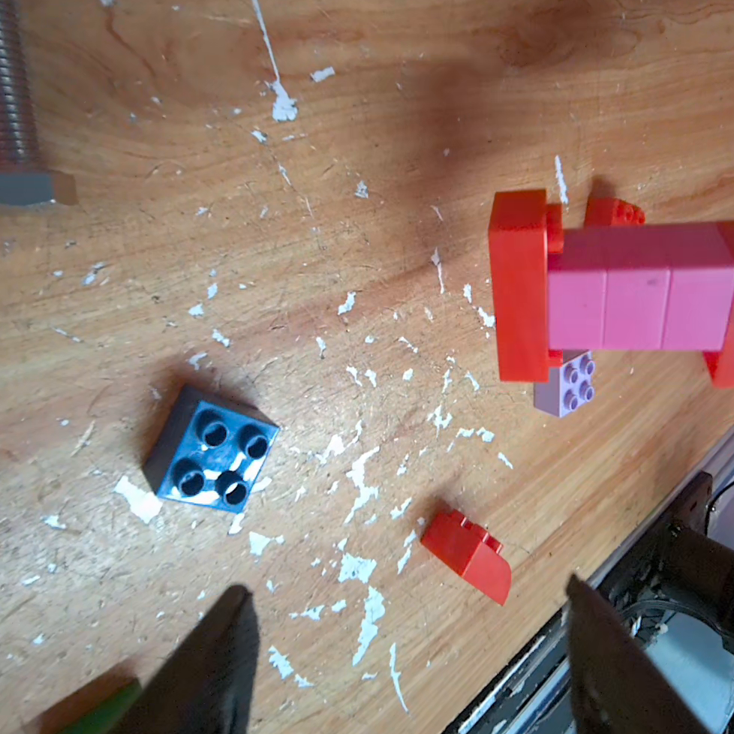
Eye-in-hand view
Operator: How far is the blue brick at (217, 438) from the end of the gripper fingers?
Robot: Around 0.095 metres to the blue brick at (217, 438).
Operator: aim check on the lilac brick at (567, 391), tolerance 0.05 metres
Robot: no
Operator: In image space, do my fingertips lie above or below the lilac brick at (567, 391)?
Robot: In the picture, the fingertips are below the lilac brick at (567, 391).
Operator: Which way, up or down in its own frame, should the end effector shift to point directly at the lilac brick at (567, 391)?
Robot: It's down.
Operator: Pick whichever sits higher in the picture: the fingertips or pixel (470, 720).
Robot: The fingertips are higher in the picture.
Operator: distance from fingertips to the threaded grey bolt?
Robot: About 0.128 metres.
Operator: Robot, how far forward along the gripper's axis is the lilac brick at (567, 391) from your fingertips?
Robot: 0.190 metres in the pointing direction.
